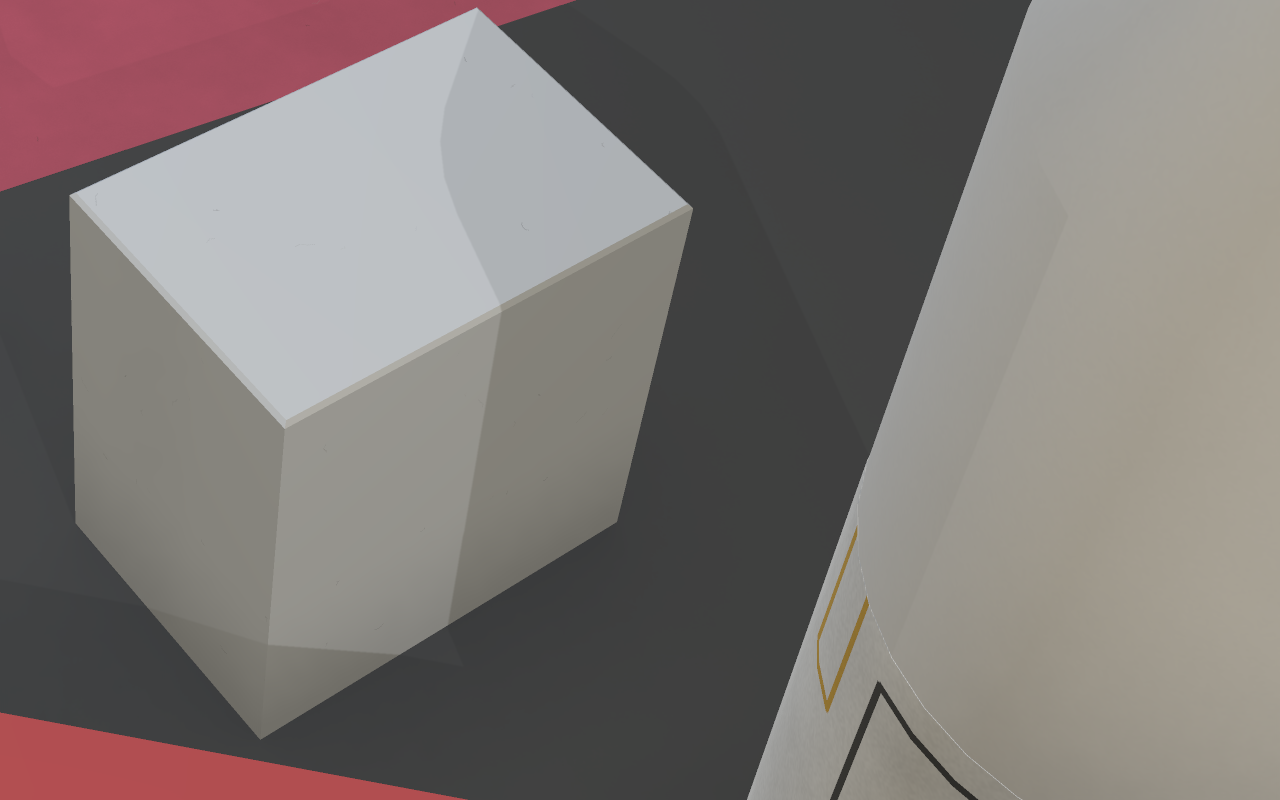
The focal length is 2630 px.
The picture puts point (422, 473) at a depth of 44.8 centimetres.
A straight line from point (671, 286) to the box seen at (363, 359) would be 7.0 centimetres long.
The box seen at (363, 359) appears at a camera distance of 41.6 centimetres.
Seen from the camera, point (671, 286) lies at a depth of 46.4 centimetres.
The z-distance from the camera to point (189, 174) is 43.6 centimetres.
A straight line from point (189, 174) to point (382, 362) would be 5.0 centimetres long.
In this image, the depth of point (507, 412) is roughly 45.4 centimetres.
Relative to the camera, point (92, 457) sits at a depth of 47.6 centimetres.
